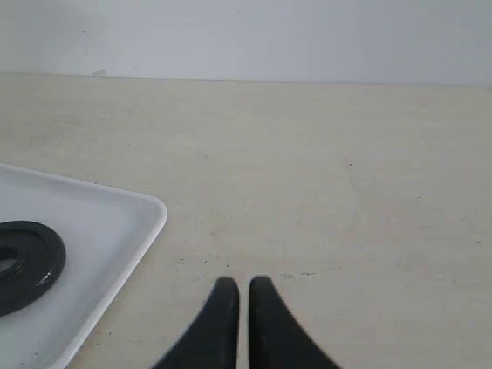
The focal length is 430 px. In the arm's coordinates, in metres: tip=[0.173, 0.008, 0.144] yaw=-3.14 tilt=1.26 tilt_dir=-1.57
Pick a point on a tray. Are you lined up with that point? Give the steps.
Tray: at (119, 226)
Spot straight below the gripper: below the picture
Offset right in the picture: about -0.115 m
Offset up in the picture: about 0.217 m
Picture right, in the arm's axes = (cos(yaw), sin(yaw)) = (cos(-3.14), sin(-3.14)) = (-1.000, -0.002)
Picture up, in the arm's axes = (-sin(yaw), cos(yaw)) = (0.002, -1.000)
Move = offset right * picture right + offset up * picture up = -0.115 * (-1.000, -0.002) + 0.217 * (0.002, -1.000) = (0.115, -0.217) m
New position = tip + move = (0.173, 0.008) + (0.115, -0.217) = (0.288, -0.209) m
Length of the move = sqrt(0.115^2 + (-0.217)^2) = 0.246 m
Lined up (within 0.02 m)? 0.246 >= 0.02, so no
